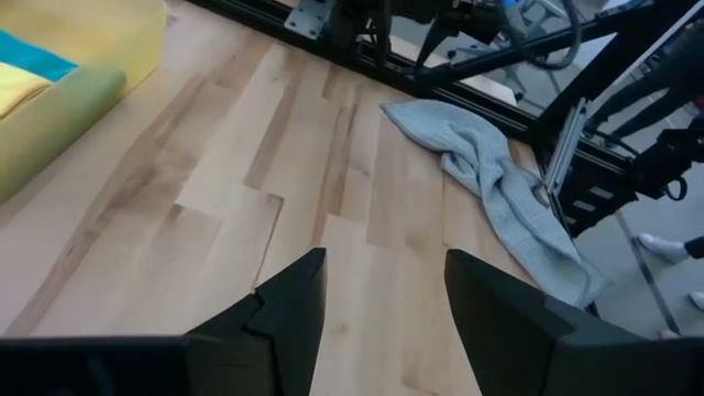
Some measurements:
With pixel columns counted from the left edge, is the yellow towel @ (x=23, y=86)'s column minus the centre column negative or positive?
negative
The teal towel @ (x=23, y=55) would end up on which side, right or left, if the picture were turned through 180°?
right
